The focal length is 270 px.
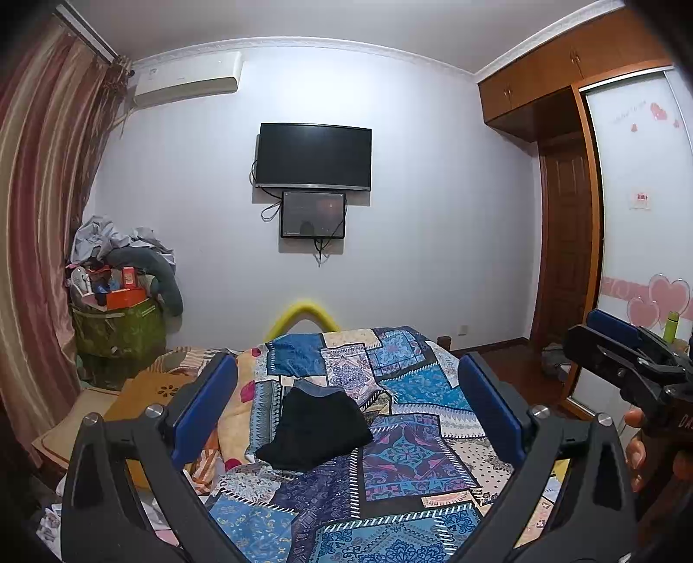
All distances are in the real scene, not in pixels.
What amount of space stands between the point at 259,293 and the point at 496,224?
1896 mm

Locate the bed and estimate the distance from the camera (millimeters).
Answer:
[411, 454], 437 millimeters

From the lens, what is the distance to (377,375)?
88.0 centimetres

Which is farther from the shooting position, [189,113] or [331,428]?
[189,113]

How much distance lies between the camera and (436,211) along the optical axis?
1.798 meters

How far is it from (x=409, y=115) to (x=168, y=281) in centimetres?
198.3

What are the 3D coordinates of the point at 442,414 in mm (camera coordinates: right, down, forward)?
(240, 345, 585)

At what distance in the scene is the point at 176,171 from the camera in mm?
1388

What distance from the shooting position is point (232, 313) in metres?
1.618

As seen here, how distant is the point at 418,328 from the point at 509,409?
194.2 centimetres

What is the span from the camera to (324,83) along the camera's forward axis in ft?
4.868

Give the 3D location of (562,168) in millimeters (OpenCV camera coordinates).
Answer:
(1855, -951, 1588)

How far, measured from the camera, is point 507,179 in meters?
1.897

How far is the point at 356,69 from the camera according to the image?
59.23 inches

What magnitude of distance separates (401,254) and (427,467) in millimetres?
1518

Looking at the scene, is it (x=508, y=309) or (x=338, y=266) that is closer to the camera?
(x=338, y=266)

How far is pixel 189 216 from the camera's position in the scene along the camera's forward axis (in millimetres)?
1462

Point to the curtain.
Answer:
(38, 216)

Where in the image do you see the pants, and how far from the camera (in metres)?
[315,429], 0.535 metres

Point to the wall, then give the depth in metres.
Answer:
(411, 260), 1.816 metres

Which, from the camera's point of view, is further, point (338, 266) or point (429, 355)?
point (338, 266)
